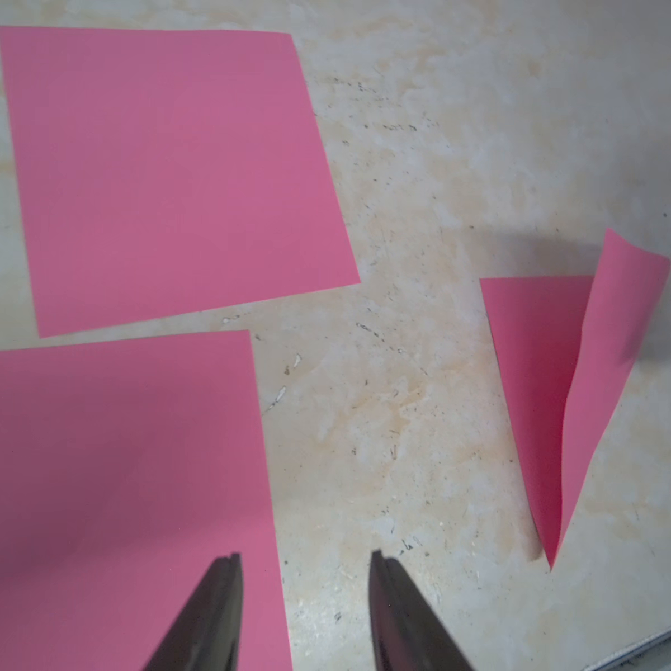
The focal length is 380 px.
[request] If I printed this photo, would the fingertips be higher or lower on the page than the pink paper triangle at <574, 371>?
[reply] lower
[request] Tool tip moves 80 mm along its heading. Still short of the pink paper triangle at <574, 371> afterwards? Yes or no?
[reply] yes
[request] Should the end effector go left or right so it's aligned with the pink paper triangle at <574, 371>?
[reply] right
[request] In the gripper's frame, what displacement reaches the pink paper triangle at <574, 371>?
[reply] 206 mm to the right, then 48 mm down, then 175 mm forward
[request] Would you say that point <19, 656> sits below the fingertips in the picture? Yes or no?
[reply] yes
